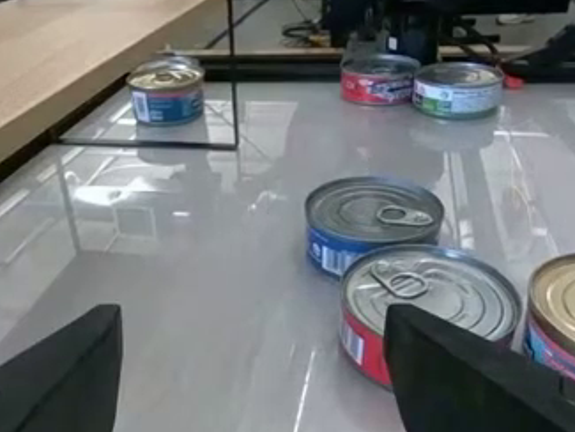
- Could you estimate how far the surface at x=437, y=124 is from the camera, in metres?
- About 0.594 metres
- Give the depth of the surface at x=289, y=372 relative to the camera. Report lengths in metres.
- About 0.304 metres
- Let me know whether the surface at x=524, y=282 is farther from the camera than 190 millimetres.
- Yes
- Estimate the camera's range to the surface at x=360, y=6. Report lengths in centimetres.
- About 103.2 centimetres
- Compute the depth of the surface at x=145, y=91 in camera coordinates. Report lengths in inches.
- About 23.6 inches
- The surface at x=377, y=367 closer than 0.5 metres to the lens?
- Yes
